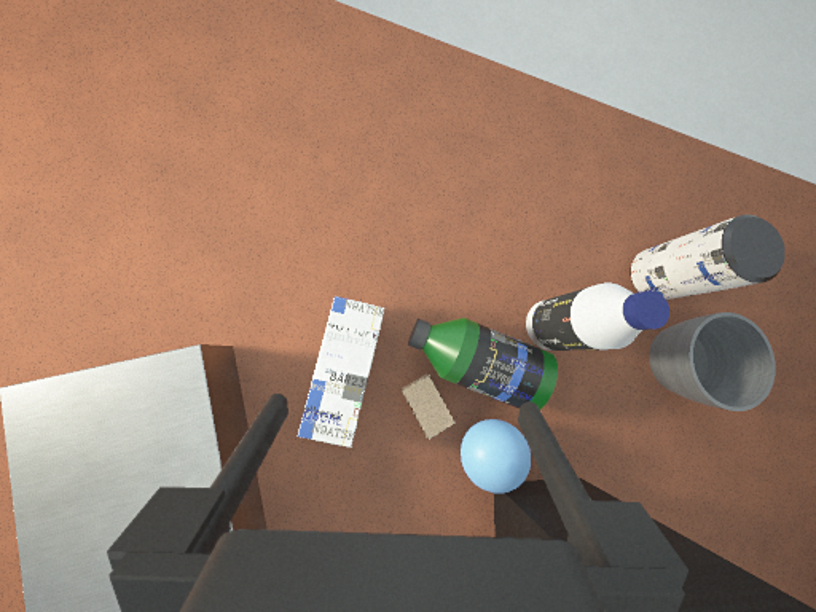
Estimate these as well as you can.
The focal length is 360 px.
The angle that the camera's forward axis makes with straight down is 11 deg.
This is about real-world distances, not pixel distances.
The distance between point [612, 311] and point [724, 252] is 138 mm.
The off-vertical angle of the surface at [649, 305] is 90 deg.
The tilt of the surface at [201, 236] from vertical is 90 deg.
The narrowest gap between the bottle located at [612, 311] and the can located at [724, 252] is 91 mm.
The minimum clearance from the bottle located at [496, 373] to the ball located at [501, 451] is 17 mm.
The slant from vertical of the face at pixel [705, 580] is 0 deg.
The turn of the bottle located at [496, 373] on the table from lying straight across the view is 21 deg.
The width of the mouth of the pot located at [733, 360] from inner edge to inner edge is 95 mm.
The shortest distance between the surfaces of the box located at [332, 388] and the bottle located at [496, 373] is 33 mm.
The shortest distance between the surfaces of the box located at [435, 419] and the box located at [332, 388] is 39 mm.
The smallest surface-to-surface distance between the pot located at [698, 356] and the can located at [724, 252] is 24 mm.
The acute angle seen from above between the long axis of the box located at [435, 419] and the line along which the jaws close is 59 deg.
